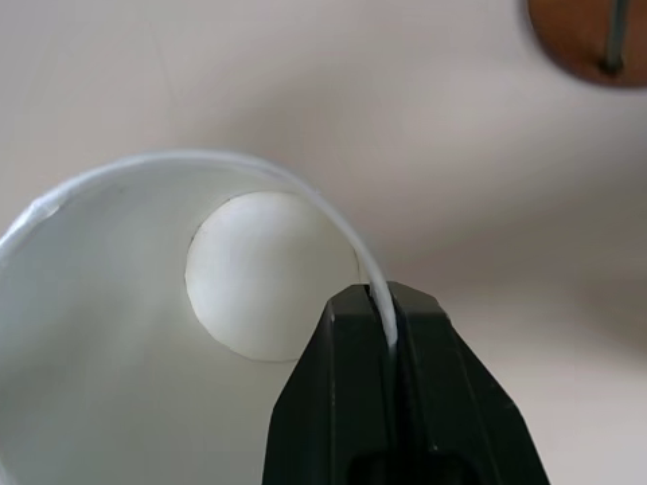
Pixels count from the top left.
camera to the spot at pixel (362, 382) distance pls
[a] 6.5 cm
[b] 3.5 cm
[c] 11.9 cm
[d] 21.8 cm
[a]
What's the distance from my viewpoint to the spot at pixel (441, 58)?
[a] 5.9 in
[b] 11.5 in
[b]
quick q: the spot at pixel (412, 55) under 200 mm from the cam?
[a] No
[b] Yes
[a]
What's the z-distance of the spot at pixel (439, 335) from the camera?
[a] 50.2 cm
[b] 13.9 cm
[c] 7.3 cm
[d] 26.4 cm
[c]
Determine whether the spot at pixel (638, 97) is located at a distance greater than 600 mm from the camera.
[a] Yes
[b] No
[b]
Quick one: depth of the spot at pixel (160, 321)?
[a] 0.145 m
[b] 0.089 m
[a]
